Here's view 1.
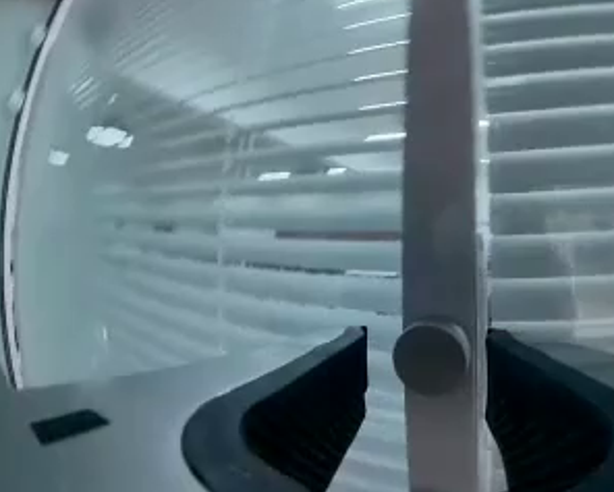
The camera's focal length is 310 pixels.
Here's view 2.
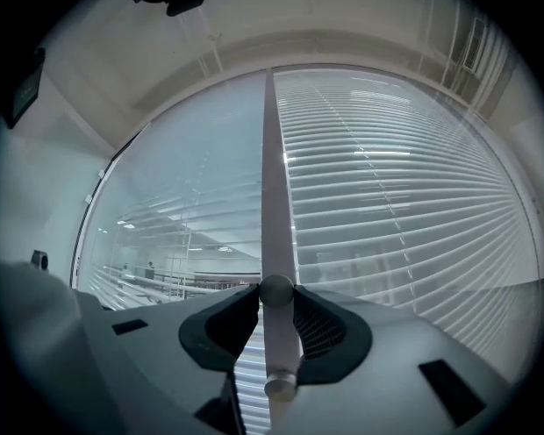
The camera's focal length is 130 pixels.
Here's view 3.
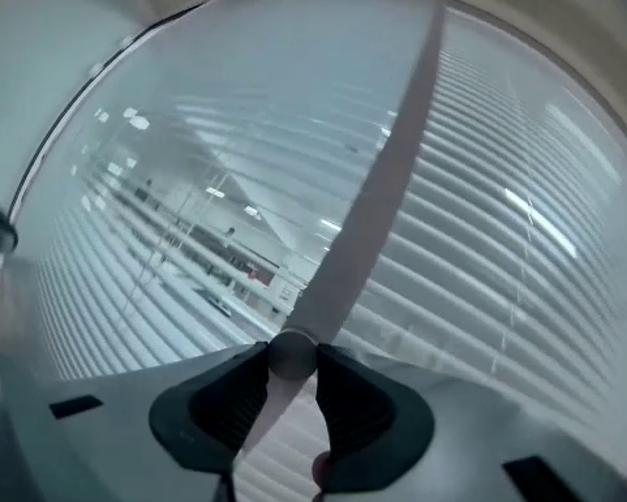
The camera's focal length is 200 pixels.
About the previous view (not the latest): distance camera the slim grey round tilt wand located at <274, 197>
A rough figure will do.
Roughly 15 cm.
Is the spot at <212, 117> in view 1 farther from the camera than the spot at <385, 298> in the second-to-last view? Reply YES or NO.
YES.
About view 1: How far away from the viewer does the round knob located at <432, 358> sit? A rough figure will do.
Roughly 11 cm.
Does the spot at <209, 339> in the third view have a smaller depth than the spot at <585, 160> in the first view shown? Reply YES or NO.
NO.
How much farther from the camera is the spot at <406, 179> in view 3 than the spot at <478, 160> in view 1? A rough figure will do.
3 cm.
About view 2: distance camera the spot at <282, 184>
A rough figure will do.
Roughly 16 cm.
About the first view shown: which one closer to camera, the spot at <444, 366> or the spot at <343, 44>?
The spot at <444, 366>.
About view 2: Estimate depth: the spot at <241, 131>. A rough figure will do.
Roughly 27 cm.
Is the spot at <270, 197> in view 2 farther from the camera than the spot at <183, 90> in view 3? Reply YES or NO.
NO.
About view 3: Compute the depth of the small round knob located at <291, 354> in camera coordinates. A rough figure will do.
Roughly 11 cm.
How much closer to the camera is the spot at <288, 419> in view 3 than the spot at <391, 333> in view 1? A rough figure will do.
5 cm.
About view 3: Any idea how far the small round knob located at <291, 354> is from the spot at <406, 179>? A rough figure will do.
Roughly 15 cm.
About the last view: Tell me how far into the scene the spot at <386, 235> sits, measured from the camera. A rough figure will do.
Roughly 14 cm.
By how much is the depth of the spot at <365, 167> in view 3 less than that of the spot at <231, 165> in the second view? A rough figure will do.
6 cm.
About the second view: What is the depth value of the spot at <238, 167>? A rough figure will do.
Roughly 22 cm.
